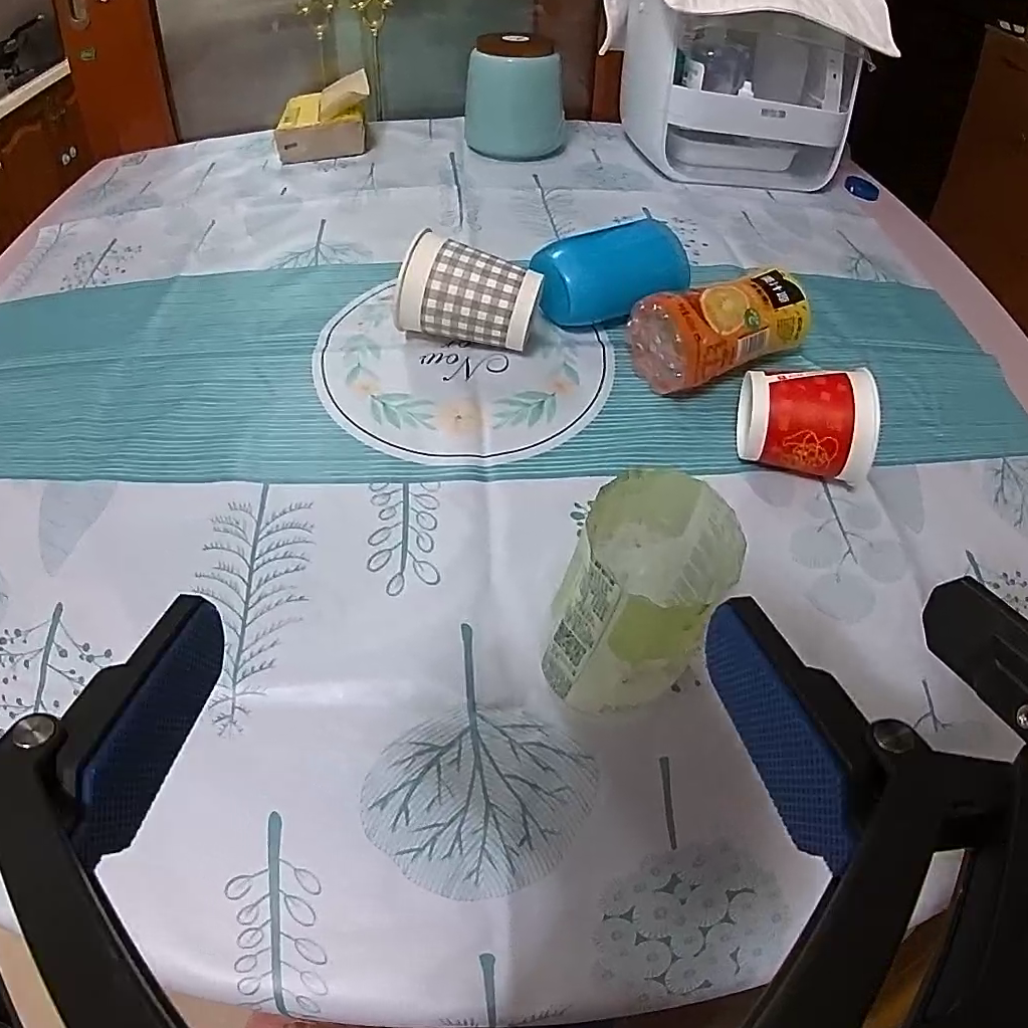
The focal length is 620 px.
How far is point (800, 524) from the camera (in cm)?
31.6
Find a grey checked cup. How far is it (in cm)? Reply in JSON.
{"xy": [467, 294], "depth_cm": 37.7}
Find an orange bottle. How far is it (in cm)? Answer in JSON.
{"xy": [718, 325], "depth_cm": 35.2}
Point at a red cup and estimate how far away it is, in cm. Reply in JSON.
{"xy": [809, 420], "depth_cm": 30.4}
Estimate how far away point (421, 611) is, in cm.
28.8
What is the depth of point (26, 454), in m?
0.357
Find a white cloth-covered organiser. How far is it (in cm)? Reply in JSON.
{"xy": [749, 83], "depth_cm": 51.9}
